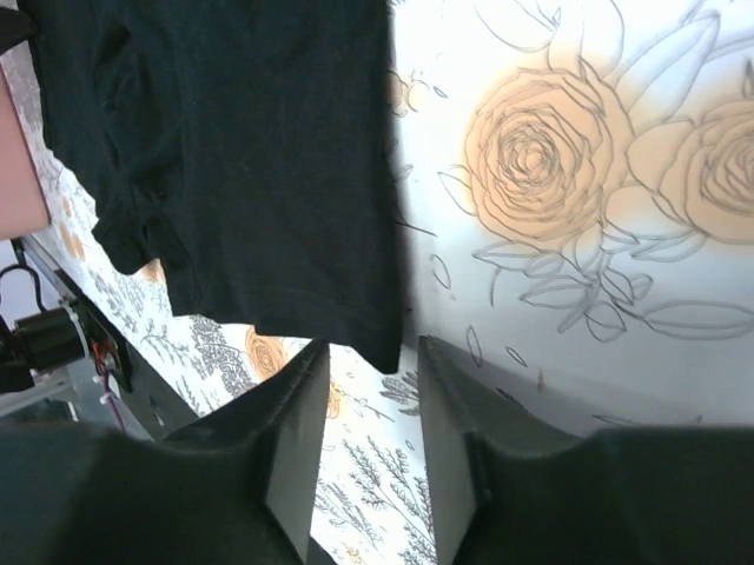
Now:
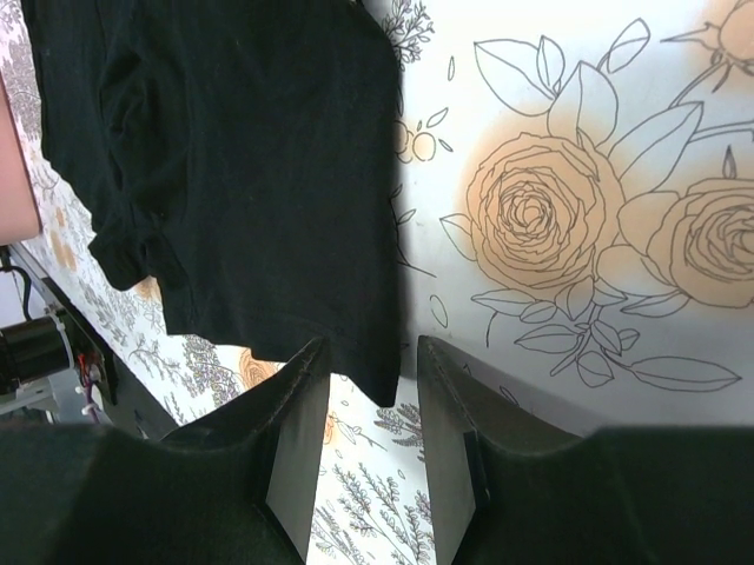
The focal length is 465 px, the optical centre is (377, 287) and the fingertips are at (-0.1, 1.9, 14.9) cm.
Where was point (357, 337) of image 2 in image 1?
[357, 304]
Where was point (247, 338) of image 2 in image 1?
[251, 314]
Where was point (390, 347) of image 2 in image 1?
[391, 314]
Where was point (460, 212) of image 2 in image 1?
[458, 163]
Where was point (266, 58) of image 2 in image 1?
[252, 16]
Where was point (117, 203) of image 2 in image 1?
[118, 186]
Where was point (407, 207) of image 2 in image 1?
[403, 163]
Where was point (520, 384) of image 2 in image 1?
[527, 344]
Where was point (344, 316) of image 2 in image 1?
[344, 284]
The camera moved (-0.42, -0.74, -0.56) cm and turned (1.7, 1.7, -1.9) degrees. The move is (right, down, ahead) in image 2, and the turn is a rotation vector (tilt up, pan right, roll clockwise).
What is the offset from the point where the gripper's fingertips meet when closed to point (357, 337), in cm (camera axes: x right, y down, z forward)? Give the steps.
Match in image 1: (357, 304)
Lens distortion: small
Without the rotation = (357, 304) rotated by (-1.7, -1.7, 1.9) degrees = (342, 317)
Disparity in y = 317 - 337 = -20 px
Pixels from centre = 317 - 287 = 30 px
Depth = (focal length * move down - pixels from centre * move ahead) / disparity = (465 * (-0.74) - 30 * (-0.56)) / (-20) = (-344.1 - (-16.8)) / (-20) = -327.3 / (-20) = 16.4 cm
Right of the camera = (x - centre x) * depth / focal length = (357 - 377) * 16.4 / 465 = -0.7 cm
Down from the camera = (y - centre y) * depth / focal length = (337 - 287) * 16.4 / 465 = 1.8 cm
Offset = (right, down, depth) - fingertips = (-0.7, 1.8, 16.4) - (-0.1, 1.9, 14.9) = (-0.6, -0.1, 1.5) cm
Is that point where the fingertips would close? maybe
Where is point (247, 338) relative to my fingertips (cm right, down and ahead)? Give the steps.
Match in image 1: (251, 314)
Lens distortion: small
Without the rotation = (251, 314) rotated by (-1.7, -1.7, 1.9) degrees = (235, 324)
Disparity in y = 324 - 338 = -14 px
Pixels from centre = 324 - 287 = 37 px
Depth = (focal length * move down - pixels from centre * move ahead) / disparity = (465 * (-0.74) - 37 * (-0.56)) / (-14) = (-344.1 - (-20.72)) / (-14) = -323.38 / (-14) = 23.1 cm
Right of the camera = (x - centre x) * depth / focal length = (247 - 377) * 23.1 / 465 = -6.5 cm
Down from the camera = (y - centre y) * depth / focal length = (338 - 287) * 23.1 / 465 = 2.5 cm
Offset = (right, down, depth) - fingertips = (-6.5, 2.5, 23.1) - (-0.1, 1.9, 14.9) = (-6.4, 0.6, 8.2) cm
Is that point where the fingertips would close? no
